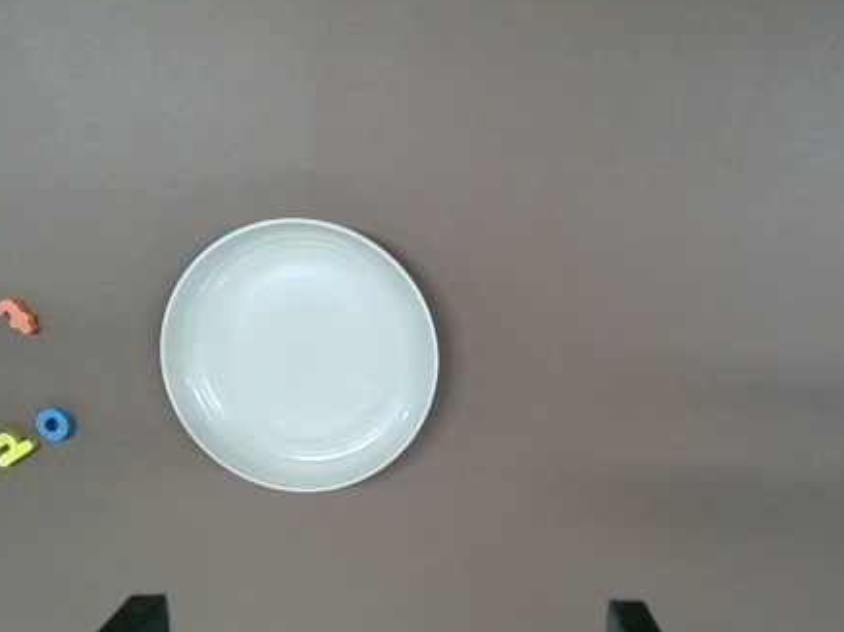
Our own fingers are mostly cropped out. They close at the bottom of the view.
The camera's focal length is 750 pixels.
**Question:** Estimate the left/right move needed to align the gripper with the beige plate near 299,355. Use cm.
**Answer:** 9.2 centimetres to the left

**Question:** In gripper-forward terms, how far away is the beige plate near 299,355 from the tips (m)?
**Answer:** 0.391 metres

